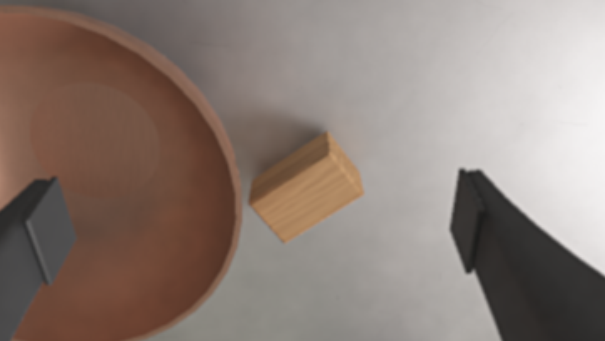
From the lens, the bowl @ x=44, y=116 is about 12.0 in away.
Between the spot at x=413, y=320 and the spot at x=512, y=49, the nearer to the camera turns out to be the spot at x=512, y=49.
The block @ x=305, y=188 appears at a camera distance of 11.8 in.
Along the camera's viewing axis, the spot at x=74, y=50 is 10.9 in out.
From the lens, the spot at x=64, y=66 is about 11.3 in away.
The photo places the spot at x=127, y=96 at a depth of 11.8 in.
